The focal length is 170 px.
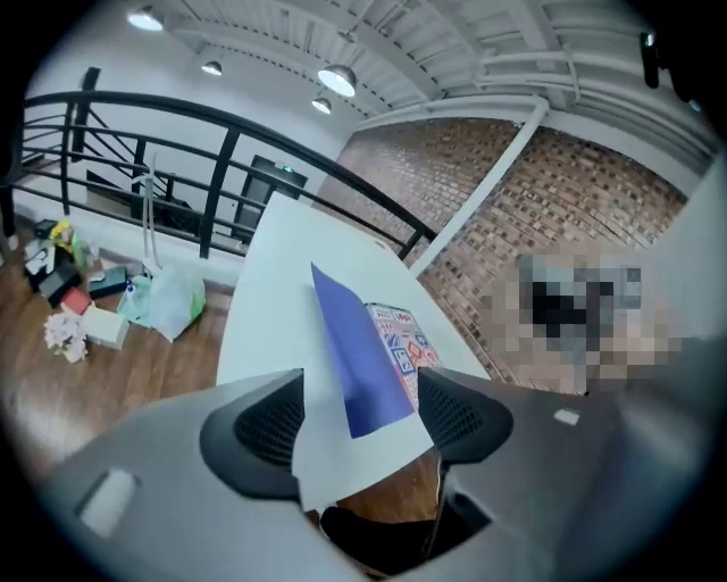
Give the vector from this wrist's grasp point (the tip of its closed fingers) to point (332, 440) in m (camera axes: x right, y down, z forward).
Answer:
(-0.037, 0.088, 0.019)

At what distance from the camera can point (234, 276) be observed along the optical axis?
103.8cm

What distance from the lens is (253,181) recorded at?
4.757m

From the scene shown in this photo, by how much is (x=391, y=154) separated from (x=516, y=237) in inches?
96.59

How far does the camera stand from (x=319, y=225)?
22.36 inches

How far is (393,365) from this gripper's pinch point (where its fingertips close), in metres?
0.162

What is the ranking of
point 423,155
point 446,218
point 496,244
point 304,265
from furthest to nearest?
1. point 423,155
2. point 446,218
3. point 496,244
4. point 304,265

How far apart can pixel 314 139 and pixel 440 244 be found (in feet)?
18.661

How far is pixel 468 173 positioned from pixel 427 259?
37.55 inches

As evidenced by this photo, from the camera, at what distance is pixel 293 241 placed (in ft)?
1.254

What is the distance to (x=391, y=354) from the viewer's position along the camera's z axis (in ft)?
0.893

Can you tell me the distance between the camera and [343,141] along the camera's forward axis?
14.952 ft

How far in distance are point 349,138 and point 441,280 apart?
590.1cm

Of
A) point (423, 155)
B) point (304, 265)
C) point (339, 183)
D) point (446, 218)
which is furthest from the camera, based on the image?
point (339, 183)

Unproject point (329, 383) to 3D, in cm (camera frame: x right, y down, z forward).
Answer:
(-3.7, 10.5, 17.7)

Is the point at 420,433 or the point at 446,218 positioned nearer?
the point at 420,433

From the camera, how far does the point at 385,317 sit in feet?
1.138

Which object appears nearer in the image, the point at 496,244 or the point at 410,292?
the point at 410,292

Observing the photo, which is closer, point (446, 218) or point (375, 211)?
point (446, 218)

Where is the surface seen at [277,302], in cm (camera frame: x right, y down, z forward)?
(-11.7, 1.8, 22.0)

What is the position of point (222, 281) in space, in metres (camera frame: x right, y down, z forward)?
(-0.966, -0.058, 0.985)

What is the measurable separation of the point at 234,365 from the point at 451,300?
1335 millimetres

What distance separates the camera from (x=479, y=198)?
1007mm

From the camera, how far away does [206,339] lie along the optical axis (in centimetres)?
73.6

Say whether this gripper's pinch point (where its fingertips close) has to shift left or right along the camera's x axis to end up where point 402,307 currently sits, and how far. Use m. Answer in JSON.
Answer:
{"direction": "right", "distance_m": 0.094}

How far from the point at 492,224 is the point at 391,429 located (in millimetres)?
1423

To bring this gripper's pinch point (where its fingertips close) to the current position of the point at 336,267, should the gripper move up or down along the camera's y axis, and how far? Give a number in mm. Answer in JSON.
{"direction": "up", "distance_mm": 106}
